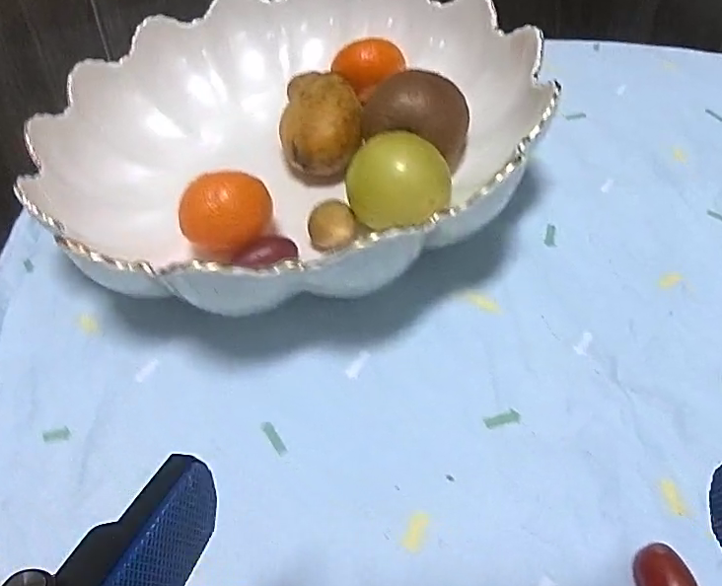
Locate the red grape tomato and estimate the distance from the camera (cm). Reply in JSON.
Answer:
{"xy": [664, 582], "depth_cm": 16.3}

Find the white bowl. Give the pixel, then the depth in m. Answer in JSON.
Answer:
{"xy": [106, 130], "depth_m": 0.338}

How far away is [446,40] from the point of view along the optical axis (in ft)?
1.172

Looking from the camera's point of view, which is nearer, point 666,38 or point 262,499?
point 262,499

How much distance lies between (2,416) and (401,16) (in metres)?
0.335

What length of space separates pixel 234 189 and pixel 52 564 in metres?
0.180

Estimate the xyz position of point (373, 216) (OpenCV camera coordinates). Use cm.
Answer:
(0.5, -3.4, 27.0)

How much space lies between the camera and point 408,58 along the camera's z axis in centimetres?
37.6

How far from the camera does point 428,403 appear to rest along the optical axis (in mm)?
238

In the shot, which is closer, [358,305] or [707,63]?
[358,305]

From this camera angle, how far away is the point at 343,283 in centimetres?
23.2

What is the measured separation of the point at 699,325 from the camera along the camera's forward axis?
0.243 m

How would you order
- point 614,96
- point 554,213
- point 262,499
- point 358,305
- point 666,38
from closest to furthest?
point 262,499 → point 358,305 → point 554,213 → point 614,96 → point 666,38

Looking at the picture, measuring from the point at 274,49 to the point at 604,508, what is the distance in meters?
0.349

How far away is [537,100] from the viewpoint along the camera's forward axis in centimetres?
27.2

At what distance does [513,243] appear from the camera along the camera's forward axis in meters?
0.292

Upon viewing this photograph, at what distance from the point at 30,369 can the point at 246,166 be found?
0.553 ft

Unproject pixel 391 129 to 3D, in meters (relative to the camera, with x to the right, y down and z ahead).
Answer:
(0.014, -0.080, 0.291)

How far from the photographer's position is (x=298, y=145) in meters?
0.306
